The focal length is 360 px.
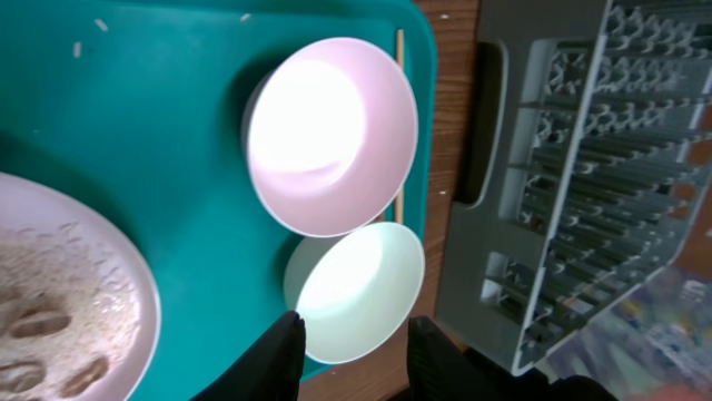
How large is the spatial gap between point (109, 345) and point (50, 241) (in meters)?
0.075

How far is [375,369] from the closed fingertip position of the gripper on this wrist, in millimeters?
337

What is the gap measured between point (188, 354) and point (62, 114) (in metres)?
0.175

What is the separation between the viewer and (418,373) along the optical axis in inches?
3.17

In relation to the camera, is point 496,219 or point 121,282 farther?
point 496,219

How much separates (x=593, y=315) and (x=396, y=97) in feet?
1.330

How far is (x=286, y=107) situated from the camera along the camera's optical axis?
9.27 inches

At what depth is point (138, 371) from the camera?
21.8cm

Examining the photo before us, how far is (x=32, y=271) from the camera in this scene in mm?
181

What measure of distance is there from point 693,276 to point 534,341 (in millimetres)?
602

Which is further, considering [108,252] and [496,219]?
[496,219]

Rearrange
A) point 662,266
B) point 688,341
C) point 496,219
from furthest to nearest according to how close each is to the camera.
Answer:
point 688,341
point 662,266
point 496,219

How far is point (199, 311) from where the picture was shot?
25.2 centimetres

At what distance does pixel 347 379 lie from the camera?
1.224ft

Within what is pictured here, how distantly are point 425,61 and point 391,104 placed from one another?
0.064 m

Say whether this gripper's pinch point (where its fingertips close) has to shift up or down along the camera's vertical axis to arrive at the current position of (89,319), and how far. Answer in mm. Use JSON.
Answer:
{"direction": "down", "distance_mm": 33}

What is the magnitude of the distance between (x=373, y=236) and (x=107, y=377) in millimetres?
206

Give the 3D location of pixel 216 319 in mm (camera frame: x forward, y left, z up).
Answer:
(261, 102, -85)

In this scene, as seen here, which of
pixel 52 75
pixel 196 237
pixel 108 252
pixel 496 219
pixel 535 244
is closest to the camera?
pixel 52 75

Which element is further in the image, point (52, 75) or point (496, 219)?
point (496, 219)

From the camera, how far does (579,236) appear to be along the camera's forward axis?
442mm

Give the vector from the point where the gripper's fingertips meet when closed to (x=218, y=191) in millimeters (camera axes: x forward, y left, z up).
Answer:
(136, 88, 40)

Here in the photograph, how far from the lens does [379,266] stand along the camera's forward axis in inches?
12.92

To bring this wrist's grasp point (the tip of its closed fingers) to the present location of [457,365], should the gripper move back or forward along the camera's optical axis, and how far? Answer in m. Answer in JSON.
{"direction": "back", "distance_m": 0.030}

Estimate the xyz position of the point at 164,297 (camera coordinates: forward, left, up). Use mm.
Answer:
(234, 126, -63)

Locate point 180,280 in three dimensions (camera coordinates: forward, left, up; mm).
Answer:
(236, 116, -52)

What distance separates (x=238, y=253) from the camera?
10.02 inches
